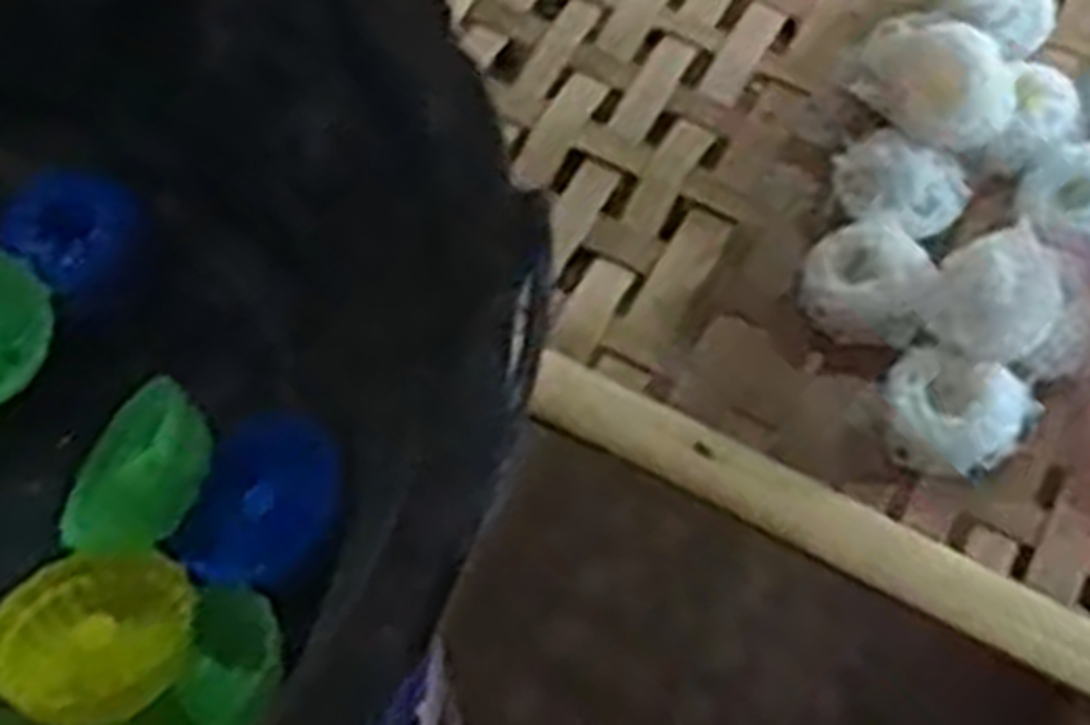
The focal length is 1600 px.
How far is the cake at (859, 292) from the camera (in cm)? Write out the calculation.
Endpoints: (798, 277), (936, 277)
True span ≈ 5.5 cm
Apparent span = 936 - 798 = 138 px
Depth = focal length × true span / apparent span = 1600 × 5.5 / 138 = 63.8 cm
